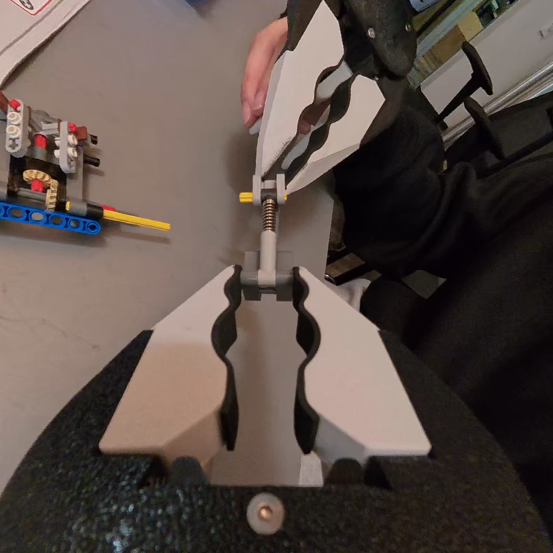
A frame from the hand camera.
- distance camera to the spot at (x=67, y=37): 23 centimeters
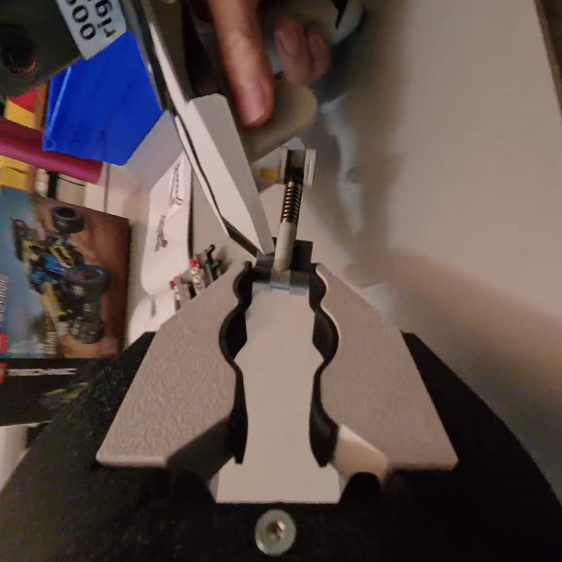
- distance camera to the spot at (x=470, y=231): 14 centimeters
